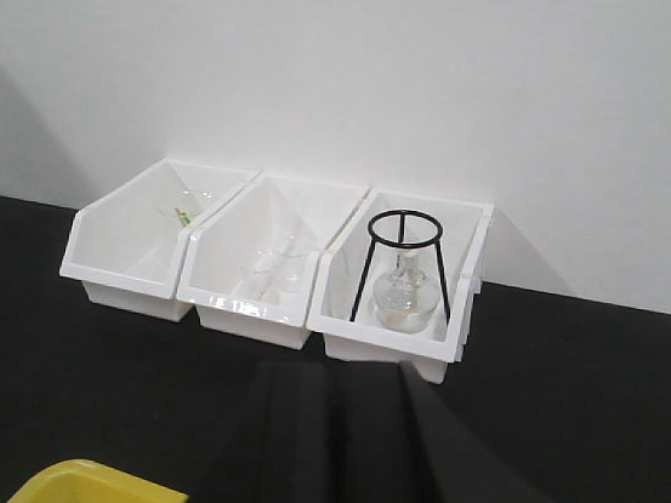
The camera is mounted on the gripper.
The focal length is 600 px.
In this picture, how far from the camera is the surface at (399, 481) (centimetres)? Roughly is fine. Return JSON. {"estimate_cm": 8}
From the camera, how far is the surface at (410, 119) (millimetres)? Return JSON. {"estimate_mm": 727}
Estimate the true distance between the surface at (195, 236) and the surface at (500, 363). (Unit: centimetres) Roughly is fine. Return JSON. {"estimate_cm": 37}
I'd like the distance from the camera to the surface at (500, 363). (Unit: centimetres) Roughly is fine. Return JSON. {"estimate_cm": 66}
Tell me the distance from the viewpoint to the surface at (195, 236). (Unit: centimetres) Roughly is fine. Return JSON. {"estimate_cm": 68}
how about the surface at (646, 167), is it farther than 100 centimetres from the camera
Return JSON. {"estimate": false}
